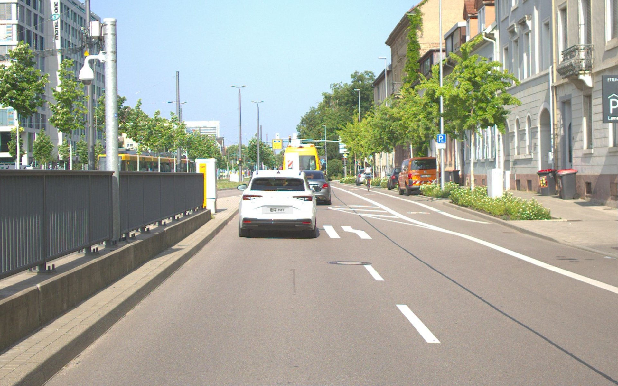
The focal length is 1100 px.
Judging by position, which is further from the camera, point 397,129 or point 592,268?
point 397,129

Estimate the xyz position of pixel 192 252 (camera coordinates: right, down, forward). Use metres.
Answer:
(-1.99, 1.09, 19.13)

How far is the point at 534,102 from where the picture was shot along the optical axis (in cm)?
5184

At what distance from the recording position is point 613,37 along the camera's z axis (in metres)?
38.2

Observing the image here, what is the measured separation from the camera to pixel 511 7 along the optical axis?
2275 inches

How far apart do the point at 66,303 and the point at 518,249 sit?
1474 centimetres

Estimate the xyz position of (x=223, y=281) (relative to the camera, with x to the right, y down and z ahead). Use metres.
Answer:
(-1.19, 1.31, 15.72)

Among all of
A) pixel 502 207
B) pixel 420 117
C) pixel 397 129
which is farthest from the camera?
pixel 397 129

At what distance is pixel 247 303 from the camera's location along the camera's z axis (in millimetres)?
13087

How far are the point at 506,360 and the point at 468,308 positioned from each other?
12.6 ft

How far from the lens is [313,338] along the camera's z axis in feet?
34.0

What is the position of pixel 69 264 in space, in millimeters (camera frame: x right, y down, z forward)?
(-2642, 832, 12239)

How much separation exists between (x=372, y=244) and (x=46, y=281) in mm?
14822

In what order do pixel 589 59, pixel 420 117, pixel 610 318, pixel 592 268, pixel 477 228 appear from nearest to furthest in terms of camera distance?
pixel 610 318, pixel 592 268, pixel 477 228, pixel 589 59, pixel 420 117

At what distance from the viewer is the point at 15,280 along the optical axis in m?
9.26

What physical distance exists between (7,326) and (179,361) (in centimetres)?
149

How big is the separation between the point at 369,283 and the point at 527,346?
5.77m

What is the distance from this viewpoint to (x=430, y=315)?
487 inches

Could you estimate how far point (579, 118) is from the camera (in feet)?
146

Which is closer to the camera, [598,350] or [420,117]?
[598,350]

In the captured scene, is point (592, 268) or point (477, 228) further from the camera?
point (477, 228)

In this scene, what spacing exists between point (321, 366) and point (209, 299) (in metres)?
4.73

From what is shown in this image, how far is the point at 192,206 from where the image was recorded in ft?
82.4
